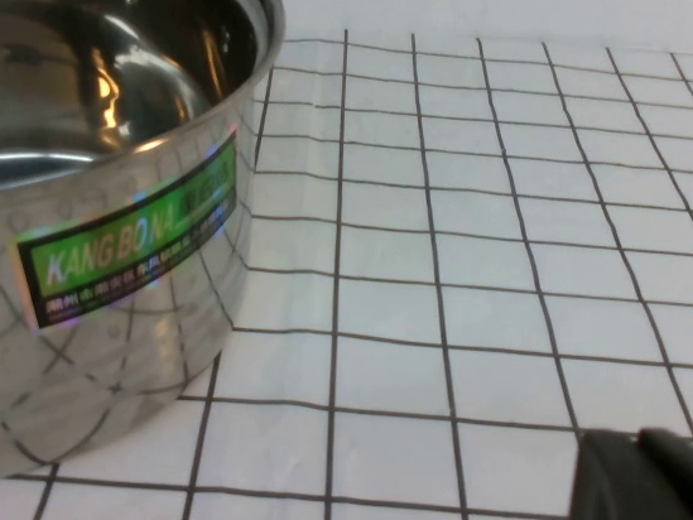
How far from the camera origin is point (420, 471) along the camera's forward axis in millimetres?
303

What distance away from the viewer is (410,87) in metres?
0.553

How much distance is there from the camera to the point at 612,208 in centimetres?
46.3

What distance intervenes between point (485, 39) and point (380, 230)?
272 mm

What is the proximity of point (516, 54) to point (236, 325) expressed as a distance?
37.0cm

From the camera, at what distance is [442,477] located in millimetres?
303

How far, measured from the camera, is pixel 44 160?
390mm

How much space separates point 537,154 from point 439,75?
11.1 cm

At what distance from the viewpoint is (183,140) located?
0.227 m

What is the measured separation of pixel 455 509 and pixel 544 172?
259mm

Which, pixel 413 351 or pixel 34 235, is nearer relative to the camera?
pixel 34 235

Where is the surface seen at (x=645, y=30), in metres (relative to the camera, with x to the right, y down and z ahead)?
(0.236, -0.181, 0.622)

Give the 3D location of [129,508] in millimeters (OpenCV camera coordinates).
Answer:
(-79, 90, 276)

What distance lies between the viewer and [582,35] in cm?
62.4

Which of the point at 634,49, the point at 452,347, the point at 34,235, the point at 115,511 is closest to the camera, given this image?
the point at 34,235

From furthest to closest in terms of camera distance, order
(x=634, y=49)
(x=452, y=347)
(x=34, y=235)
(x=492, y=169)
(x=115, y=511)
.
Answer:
(x=634, y=49), (x=492, y=169), (x=452, y=347), (x=115, y=511), (x=34, y=235)

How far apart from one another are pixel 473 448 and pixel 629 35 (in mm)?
437

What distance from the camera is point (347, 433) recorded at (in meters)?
0.313

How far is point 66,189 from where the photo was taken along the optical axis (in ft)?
0.655

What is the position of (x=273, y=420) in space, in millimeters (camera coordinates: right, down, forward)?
(-30, 66, 313)

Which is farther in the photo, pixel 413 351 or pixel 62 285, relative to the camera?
pixel 413 351

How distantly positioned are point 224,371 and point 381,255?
0.115 m
